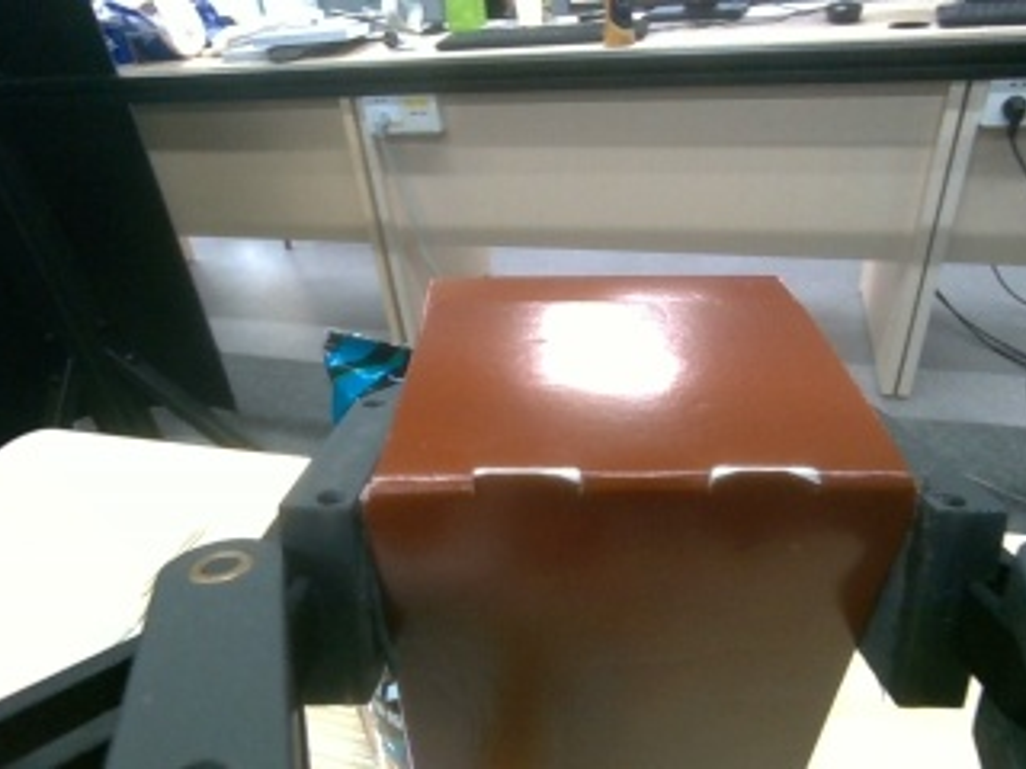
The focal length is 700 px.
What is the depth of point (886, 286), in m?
1.569
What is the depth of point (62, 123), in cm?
110.9
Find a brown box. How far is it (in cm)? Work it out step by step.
Location: (642, 488)
Opposite edges: (370, 523), (905, 523)
Size in the image = 905 - 370 = 535 px
Actual size: about 5.4 cm
Depth = focal length * actual size / size in the image = 700 * 5.4 / 535 = 7.1 cm
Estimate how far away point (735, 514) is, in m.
0.070
